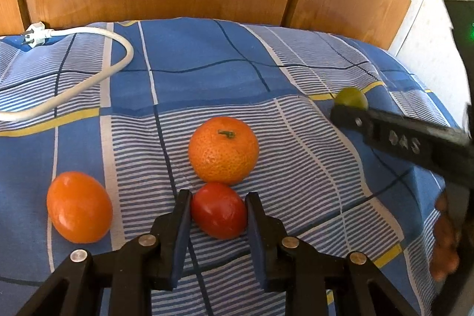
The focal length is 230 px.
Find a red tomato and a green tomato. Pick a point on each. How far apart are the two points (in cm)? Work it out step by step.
Red tomato: at (218, 210), depth ≈ 10.5 cm
Green tomato: at (352, 97), depth ≈ 17.2 cm
Difference across the image ≈ 13.6 cm
Depth difference = 17.2 - 10.5 = 6.7 cm
Straight-line distance = √(difference across the image² + depth difference²) = √(13.6² + 6.7²) = 15.2 cm
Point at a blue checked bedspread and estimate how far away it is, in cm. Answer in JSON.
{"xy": [219, 65], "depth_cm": 20.2}
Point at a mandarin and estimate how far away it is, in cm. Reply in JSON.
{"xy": [224, 149], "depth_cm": 11.1}
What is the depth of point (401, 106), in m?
0.235
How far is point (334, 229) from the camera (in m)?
0.121
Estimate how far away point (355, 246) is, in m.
0.114
